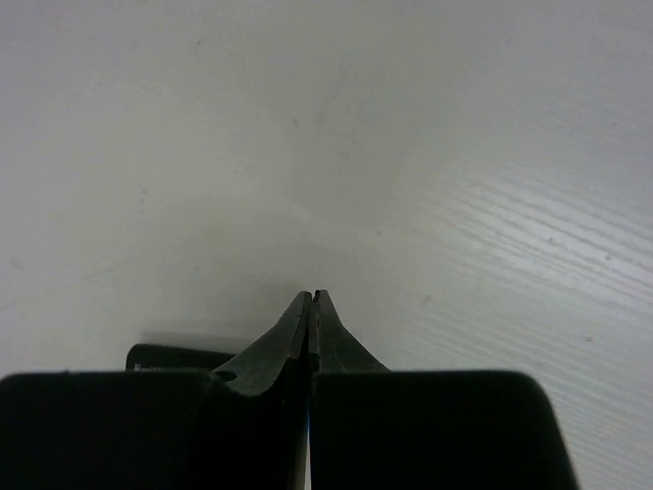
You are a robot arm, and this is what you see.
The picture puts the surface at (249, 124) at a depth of 18.5 cm.
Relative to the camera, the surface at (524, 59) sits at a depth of 16.5 cm.
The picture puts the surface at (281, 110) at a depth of 18.3 cm.
